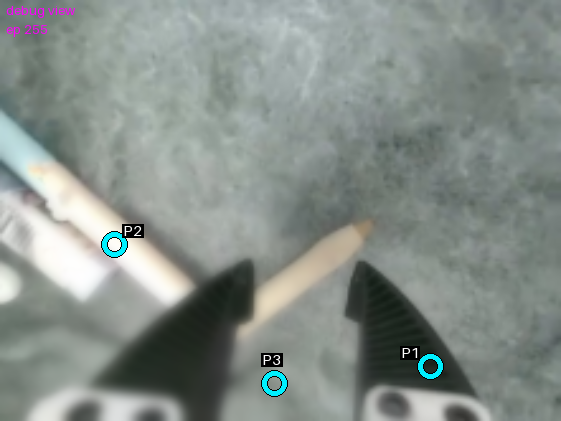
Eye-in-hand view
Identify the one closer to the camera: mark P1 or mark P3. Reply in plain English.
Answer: Looking at mark P1 and mark P3, what sits nearer the lens is mark P1.
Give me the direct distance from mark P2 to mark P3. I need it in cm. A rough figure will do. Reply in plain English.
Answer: Measured in 3D, the distance from mark P2 to mark P3 is 8 cm.
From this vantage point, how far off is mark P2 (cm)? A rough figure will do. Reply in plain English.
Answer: The depth of mark P2 is 14 cm.
